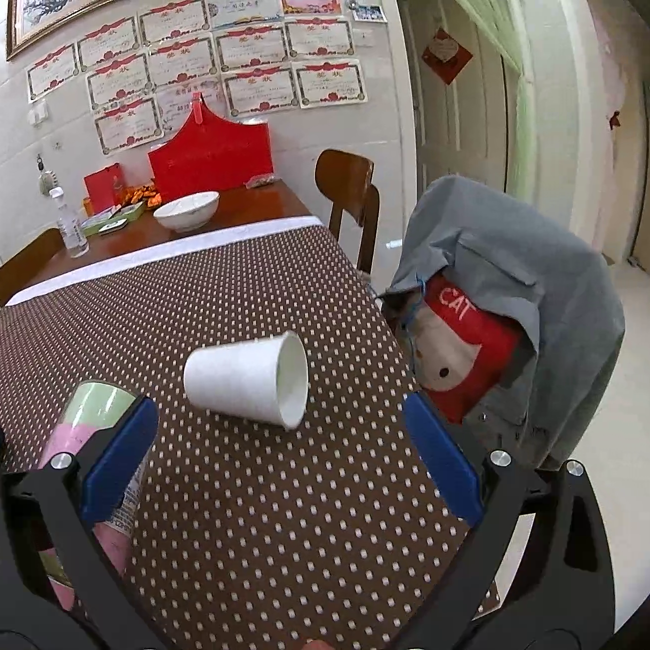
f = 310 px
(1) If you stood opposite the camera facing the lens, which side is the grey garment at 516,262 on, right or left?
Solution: left
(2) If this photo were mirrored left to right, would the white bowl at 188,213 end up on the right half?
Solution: yes
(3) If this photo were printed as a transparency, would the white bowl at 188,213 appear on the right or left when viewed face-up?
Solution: left
